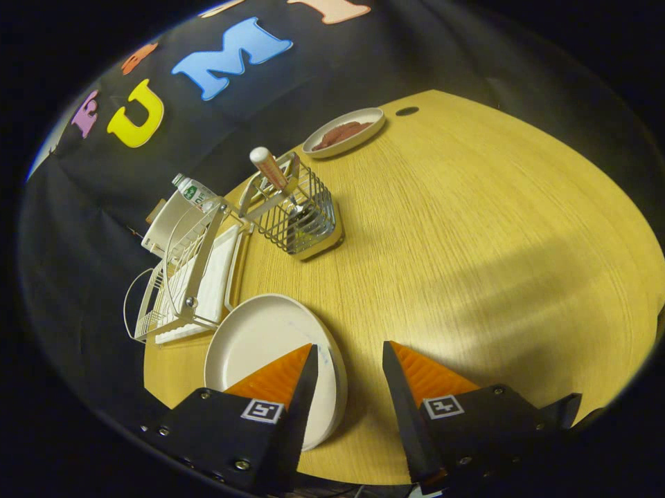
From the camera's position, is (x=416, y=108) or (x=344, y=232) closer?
(x=344, y=232)

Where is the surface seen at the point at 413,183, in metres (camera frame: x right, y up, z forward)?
(0.097, 0.093, 0.253)

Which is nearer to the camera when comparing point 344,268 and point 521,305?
point 521,305

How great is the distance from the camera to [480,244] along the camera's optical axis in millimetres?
162

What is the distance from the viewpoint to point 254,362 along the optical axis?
0.214 meters

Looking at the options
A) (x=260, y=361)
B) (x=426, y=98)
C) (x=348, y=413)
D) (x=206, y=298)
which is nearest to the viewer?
(x=348, y=413)

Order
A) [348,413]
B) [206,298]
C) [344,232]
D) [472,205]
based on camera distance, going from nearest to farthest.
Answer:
1. [348,413]
2. [472,205]
3. [344,232]
4. [206,298]

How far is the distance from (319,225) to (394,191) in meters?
0.103

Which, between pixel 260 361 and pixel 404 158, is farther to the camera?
pixel 404 158

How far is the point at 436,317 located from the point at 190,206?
0.723 metres

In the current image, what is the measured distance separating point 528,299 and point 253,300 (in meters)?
0.261

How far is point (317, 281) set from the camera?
0.815ft

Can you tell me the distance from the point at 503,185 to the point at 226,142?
2.602 feet

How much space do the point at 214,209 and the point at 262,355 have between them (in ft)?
1.057

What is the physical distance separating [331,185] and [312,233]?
0.136 m

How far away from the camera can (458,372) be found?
0.370 ft

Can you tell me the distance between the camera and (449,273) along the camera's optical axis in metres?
0.165

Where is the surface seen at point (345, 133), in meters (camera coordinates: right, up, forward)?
(0.021, 0.273, 0.412)

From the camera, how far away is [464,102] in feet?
1.037

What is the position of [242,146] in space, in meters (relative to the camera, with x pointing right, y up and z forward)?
(-0.317, 0.402, 0.664)

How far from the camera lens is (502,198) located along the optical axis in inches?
6.71

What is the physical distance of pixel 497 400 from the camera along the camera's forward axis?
4.9 centimetres

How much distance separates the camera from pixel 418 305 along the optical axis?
165mm
